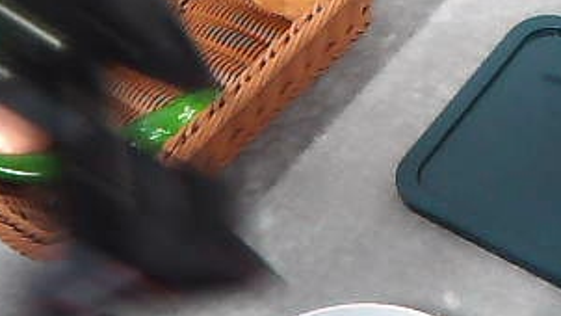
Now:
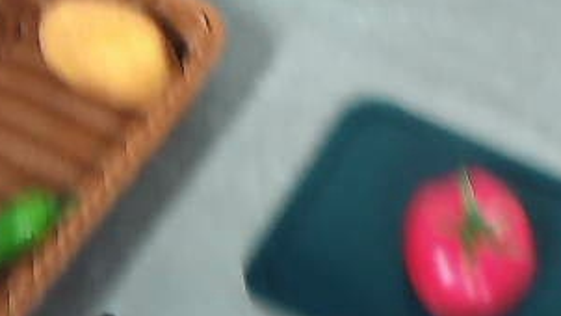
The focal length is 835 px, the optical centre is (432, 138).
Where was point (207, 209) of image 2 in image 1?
[367, 119]
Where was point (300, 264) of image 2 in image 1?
[455, 167]
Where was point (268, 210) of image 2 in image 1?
[428, 120]
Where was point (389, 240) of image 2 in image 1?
[555, 145]
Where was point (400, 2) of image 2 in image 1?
out of view
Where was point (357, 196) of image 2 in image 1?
[523, 104]
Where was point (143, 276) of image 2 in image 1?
[297, 176]
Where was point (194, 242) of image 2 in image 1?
[350, 148]
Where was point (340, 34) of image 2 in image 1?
out of view
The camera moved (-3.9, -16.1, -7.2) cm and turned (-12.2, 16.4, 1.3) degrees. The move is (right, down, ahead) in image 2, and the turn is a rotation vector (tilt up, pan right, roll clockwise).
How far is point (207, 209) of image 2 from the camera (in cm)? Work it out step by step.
Same point in image 1: (367, 119)
Lens distortion: small
Corrected for the turn = (367, 119) rotated by (12.2, -16.4, -1.3) degrees = (105, -67)
Shift in y = -67 - 209 = -276 px
Pixels from centre = -67 - 138 = -205 px
Depth = (focal length · move down - pixels from centre · move ahead) / shift = (835 · (-16.1) - (-205) · (-7.2)) / (-276) = (-13443.5 - 1476) / (-276) = -14919.5 / (-276) = 54.1 cm
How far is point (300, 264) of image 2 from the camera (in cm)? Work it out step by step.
Same point in image 1: (455, 167)
Lens distortion: small
Corrected for the turn = (455, 167) rotated by (12.2, -16.4, -1.3) degrees = (207, -13)
Shift in y = -13 - 264 = -277 px
Pixels from centre = -13 - 138 = -151 px
Depth = (focal length · move down - pixels from centre · move ahead) / shift = (835 · (-16.1) - (-151) · (-7.2)) / (-277) = (-13443.5 - 1087.2) / (-277) = -14530.7 / (-277) = 52.5 cm
